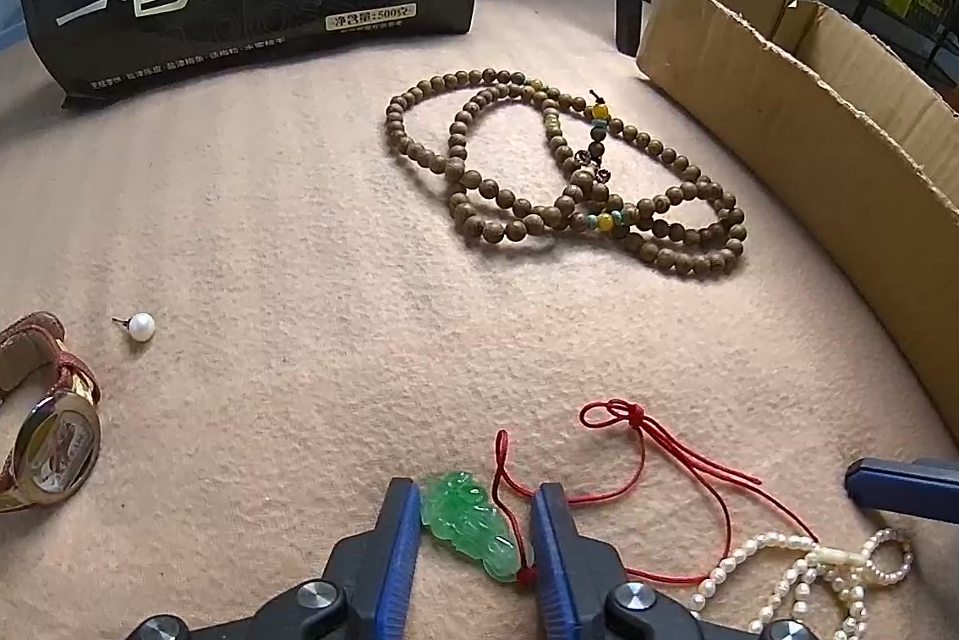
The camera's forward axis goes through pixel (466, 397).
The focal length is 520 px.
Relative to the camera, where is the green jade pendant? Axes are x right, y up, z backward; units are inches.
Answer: (-0.1, -1.4, -4.7)
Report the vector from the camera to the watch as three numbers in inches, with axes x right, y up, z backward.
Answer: (-4.3, -0.8, -4.1)
